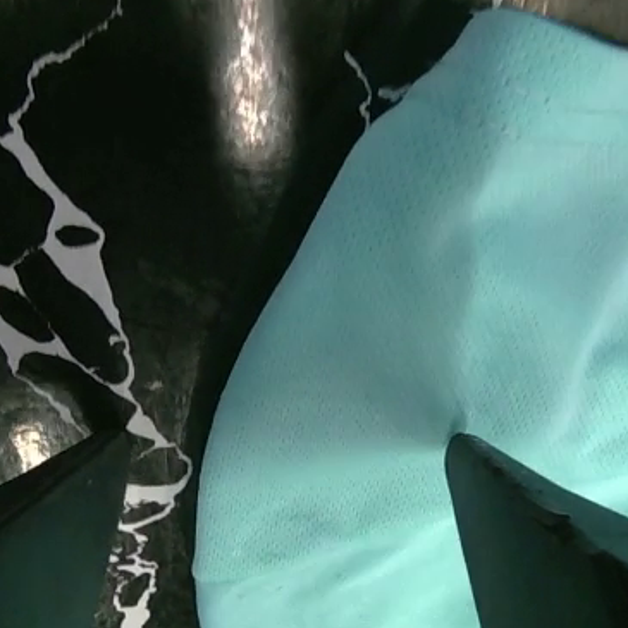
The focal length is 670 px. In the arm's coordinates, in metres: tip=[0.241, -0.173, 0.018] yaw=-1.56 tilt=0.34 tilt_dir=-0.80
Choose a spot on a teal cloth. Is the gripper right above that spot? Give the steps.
Teal cloth: at (570, 260)
Where the gripper would land: (283, 449)
Error right in the image: about 0.057 m
Error up in the image: about 0.041 m
Image right, in the arm's axes = (cos(yaw), sin(yaw)) = (cos(-1.56), sin(-1.56)) = (0.011, -1.000)
Image up, in the arm's axes = (-sin(yaw), cos(yaw)) = (1.000, 0.011)
Move = error right * image right + error up * image up = 0.057 * (0.011, -1.000) + 0.041 * (1.000, 0.011) = (0.042, -0.057) m
Goal = tip + move = (0.241, -0.173) + (0.042, -0.057) = (0.283, -0.230) m
Length of the move = sqrt(0.042^2 + (-0.057)^2) = 0.071 m
Lined up (within 0.02 m)? 0.071 >= 0.02, so no
